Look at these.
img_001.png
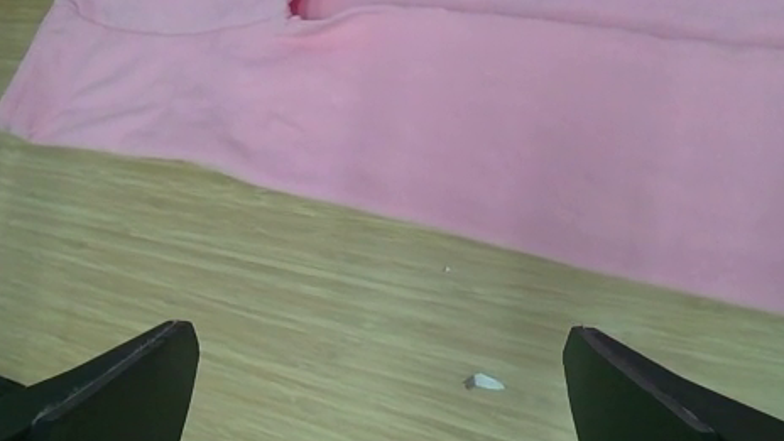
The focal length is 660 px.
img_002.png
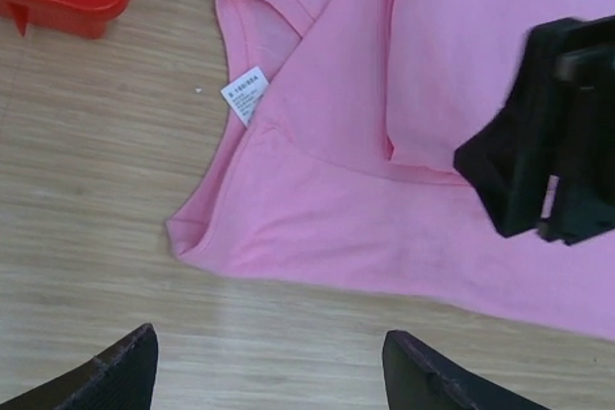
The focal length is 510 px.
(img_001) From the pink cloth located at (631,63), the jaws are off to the left as seen in the photo.
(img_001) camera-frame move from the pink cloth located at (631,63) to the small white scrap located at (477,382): 7 cm to the left, 16 cm down and 3 cm forward
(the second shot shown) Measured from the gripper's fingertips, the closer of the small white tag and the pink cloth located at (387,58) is the small white tag.
